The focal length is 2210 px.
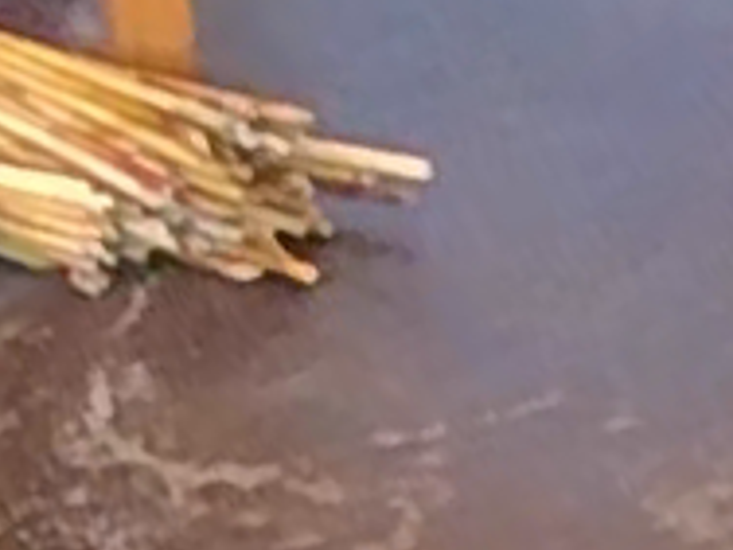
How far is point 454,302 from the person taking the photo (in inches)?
47.81

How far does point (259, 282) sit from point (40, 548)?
8.79 inches

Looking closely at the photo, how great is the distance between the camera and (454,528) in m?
1.071

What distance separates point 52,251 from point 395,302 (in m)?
0.190

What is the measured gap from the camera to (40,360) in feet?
3.862

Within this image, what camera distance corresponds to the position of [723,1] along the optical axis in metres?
1.499

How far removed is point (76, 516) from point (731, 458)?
32.4 cm

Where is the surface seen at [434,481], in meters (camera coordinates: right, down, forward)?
(0.033, 0.101, 1.093)

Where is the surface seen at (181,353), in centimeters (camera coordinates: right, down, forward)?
(-9.8, 4.1, 117.2)

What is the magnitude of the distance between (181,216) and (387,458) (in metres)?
0.198

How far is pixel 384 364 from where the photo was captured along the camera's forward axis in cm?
116.4

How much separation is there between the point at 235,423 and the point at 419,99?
12.63 inches

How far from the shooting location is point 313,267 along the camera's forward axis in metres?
1.228

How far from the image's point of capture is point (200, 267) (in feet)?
4.030

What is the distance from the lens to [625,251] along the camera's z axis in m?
1.263

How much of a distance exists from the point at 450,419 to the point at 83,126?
0.270 metres

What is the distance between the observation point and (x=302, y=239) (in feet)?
4.057

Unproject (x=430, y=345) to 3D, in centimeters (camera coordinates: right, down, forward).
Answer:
(3.4, 3.7, 118.1)
